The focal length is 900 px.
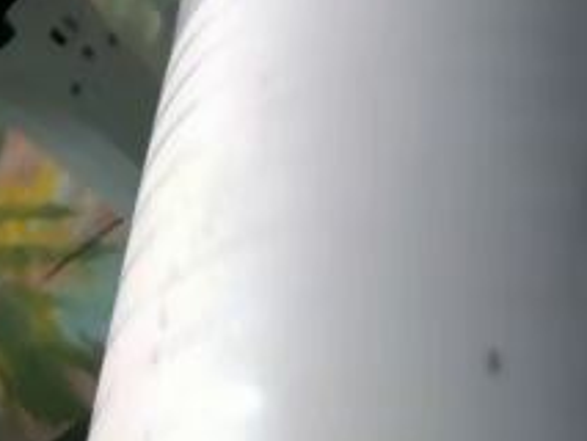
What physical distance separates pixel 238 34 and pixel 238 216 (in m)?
0.020

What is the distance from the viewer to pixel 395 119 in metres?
0.068

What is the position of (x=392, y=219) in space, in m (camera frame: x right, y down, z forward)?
(0.007, 0.000, 0.064)

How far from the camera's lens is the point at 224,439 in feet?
0.198

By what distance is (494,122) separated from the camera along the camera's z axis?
2.66 inches

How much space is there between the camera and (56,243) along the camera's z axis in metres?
1.393

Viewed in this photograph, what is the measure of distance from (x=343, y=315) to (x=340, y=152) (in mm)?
13

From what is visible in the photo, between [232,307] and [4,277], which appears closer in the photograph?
[232,307]

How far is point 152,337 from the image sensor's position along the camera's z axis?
71 millimetres

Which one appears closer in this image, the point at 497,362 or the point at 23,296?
the point at 497,362

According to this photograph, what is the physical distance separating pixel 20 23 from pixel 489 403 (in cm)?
36.7

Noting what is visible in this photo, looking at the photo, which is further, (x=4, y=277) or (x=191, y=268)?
(x=4, y=277)

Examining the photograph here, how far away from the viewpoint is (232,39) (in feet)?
0.267

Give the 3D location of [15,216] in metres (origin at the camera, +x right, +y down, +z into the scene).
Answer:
(-0.396, -0.009, 1.363)

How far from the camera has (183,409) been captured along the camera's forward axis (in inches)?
2.53

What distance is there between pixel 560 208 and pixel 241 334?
25mm

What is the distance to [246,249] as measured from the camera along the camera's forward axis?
0.222 ft

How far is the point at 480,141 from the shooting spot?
0.067 m

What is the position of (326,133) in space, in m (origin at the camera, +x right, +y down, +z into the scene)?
(0.003, -0.007, 0.069)

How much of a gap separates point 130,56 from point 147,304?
0.368 m

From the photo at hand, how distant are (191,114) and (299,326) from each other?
28 mm
